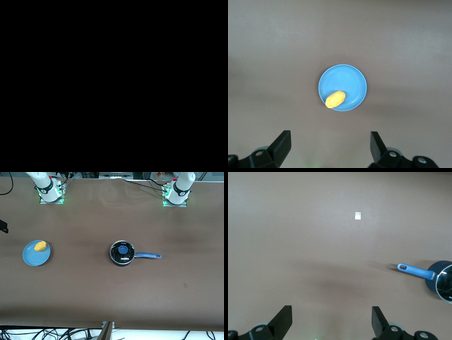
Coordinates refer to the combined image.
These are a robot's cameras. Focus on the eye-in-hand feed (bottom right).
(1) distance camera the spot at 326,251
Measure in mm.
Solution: 622 millimetres.
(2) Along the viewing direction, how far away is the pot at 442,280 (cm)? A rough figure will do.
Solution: 57 centimetres.
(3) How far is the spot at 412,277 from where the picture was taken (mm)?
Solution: 627 millimetres.
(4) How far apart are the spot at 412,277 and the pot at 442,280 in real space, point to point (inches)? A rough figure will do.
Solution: 5 inches.
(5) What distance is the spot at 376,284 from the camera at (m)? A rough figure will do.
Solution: 0.64 metres.
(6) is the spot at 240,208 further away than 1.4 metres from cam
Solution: No.
